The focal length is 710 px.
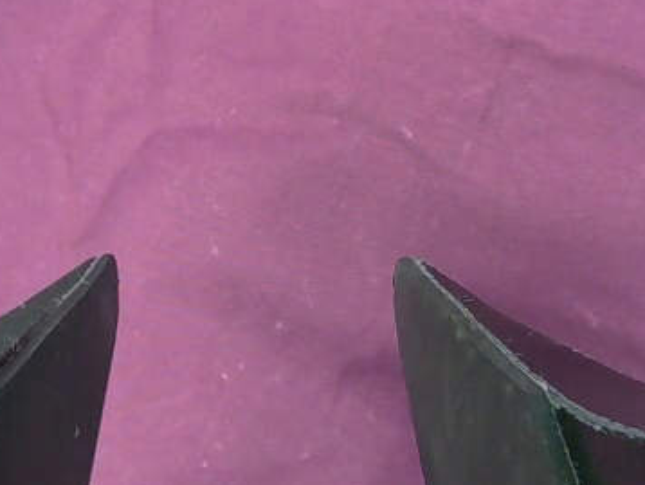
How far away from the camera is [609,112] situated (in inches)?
7.33

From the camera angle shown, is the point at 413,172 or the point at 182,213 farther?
the point at 182,213

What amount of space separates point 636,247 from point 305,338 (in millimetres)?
94

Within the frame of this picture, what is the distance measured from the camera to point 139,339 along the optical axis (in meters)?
0.237

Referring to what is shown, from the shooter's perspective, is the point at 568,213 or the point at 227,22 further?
the point at 227,22

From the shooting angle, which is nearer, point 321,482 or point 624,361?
point 624,361

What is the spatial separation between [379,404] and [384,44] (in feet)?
0.342

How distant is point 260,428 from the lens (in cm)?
22.1

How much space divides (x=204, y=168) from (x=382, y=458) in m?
0.104

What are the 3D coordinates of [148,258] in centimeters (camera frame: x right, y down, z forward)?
(-5.9, 0.5, 23.6)

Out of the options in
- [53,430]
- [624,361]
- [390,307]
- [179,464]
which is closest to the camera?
[53,430]

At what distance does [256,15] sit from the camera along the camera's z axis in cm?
22.2

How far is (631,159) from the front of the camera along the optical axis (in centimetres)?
18.5

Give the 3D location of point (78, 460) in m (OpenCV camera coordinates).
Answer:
(-0.040, 0.036, 0.116)

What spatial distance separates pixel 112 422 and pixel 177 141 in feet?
0.322

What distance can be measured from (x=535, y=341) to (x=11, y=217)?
0.216 metres

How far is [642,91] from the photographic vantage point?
0.184 m

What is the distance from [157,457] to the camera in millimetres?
235

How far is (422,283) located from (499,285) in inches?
2.89

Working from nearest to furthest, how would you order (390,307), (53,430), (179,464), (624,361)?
(53,430), (624,361), (390,307), (179,464)

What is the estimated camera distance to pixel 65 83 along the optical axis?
0.250 m

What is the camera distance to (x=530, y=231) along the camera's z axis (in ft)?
0.635

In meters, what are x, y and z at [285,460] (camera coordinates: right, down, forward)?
(-0.012, 0.065, 0.218)
